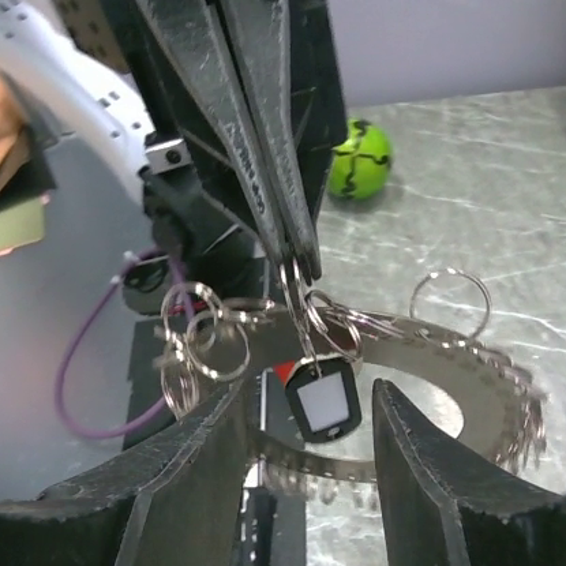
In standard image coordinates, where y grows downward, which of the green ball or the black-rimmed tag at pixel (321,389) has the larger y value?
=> the black-rimmed tag
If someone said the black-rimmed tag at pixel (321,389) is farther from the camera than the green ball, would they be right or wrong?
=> wrong
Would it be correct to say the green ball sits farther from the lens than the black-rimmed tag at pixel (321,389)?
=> yes
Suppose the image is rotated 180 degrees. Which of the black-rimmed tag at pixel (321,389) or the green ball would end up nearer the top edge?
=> the black-rimmed tag
